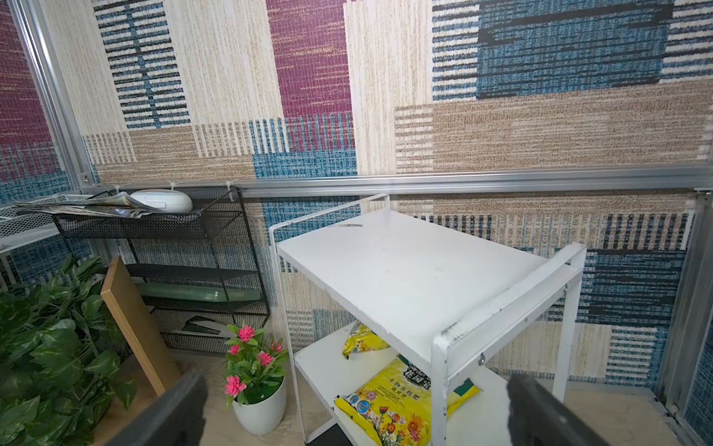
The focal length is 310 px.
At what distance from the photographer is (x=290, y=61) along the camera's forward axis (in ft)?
1.830

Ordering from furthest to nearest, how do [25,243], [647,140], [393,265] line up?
1. [25,243]
2. [647,140]
3. [393,265]

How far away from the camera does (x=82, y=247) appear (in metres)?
0.749

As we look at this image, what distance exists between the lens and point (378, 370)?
44.9cm

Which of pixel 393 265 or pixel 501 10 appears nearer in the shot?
pixel 393 265

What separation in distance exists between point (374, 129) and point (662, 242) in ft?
1.733

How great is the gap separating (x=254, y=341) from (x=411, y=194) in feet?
1.204

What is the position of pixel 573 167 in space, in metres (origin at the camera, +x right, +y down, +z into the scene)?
(0.365, -0.088, 0.527)

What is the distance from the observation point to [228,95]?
1.979ft

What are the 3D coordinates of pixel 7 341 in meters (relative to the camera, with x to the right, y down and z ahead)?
(-0.470, 0.148, 0.426)

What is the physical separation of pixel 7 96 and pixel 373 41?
2.344ft

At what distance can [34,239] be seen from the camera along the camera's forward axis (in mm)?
576

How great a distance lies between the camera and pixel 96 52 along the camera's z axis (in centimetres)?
62.8

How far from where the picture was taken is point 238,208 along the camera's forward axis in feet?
2.173

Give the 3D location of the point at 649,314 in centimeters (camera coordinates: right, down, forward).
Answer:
(53.7, 15.6, 57.7)

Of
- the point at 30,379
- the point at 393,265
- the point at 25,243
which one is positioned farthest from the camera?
the point at 25,243

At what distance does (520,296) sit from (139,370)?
61.6cm

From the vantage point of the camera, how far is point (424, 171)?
582 millimetres

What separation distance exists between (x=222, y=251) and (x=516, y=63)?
67.1cm

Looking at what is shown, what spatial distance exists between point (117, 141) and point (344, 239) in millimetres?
602

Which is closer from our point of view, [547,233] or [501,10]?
[501,10]

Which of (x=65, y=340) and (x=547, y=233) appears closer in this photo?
(x=65, y=340)

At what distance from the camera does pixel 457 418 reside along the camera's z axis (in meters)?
0.373
